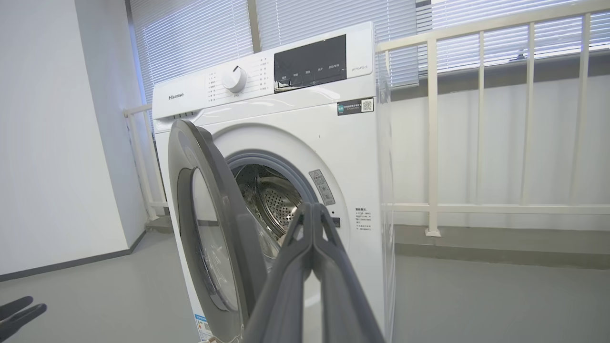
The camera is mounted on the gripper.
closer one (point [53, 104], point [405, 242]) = Point [405, 242]
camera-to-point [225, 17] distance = 1.402 m
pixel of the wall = [48, 142]
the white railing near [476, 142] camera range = 1.027 m
